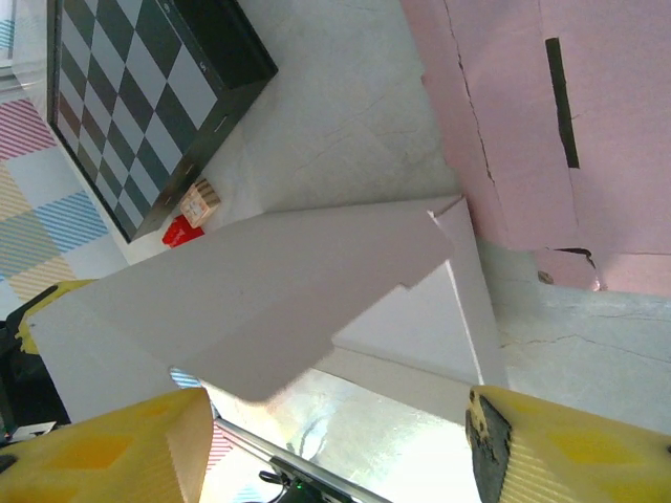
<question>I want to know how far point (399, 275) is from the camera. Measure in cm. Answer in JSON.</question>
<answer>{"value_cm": 17.1}</answer>
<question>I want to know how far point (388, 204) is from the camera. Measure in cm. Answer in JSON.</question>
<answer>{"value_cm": 24.1}</answer>
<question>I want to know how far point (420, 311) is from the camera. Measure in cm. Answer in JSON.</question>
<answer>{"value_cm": 28.0}</answer>
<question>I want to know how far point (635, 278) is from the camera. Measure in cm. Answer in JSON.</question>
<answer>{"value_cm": 18.0}</answer>
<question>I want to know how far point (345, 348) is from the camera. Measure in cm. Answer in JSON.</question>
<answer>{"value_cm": 36.8}</answer>
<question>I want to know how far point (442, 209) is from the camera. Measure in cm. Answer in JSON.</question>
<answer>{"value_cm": 20.1}</answer>
